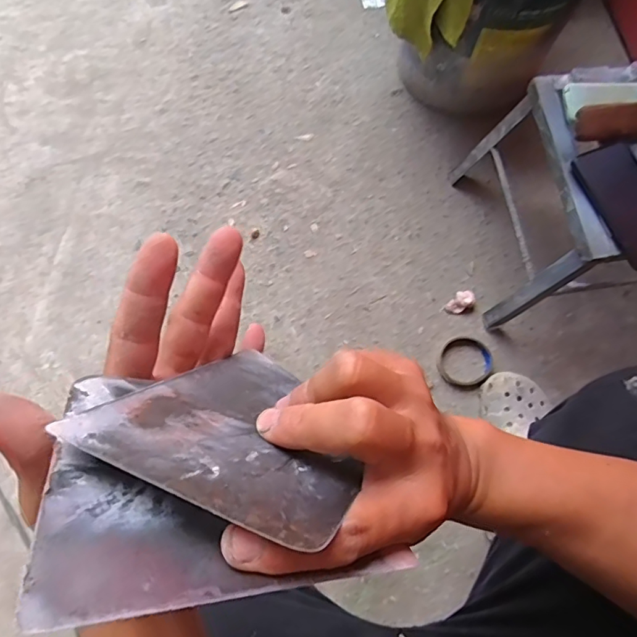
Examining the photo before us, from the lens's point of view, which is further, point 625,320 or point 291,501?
point 625,320

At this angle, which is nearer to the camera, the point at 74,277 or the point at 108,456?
the point at 108,456

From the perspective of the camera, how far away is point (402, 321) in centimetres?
82.4

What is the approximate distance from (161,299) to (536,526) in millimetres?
228

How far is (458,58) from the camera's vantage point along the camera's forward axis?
796 millimetres

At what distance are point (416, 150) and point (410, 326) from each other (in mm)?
343

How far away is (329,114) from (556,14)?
401 millimetres

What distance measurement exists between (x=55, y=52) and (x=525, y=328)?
3.457ft

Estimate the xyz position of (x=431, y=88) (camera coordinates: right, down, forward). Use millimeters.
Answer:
(209, -424, 893)

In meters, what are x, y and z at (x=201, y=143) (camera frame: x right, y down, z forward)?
(-0.221, -0.331, 0.915)

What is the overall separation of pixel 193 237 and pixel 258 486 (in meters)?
0.770

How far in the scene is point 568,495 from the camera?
26.0cm

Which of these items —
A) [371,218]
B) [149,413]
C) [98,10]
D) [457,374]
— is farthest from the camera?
[98,10]

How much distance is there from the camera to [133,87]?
95.6 centimetres

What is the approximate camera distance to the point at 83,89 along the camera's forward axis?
955 millimetres

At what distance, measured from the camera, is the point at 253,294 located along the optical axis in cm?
85.5

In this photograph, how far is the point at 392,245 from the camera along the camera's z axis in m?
0.857

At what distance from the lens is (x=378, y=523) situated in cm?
18.1

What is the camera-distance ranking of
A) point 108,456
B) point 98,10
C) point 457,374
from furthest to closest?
point 98,10 > point 457,374 > point 108,456

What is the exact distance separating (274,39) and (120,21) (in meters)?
0.323

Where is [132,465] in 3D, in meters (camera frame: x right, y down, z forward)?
(-0.060, 0.047, 0.156)

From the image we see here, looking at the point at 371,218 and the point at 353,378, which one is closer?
the point at 353,378

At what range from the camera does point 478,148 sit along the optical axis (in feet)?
2.680
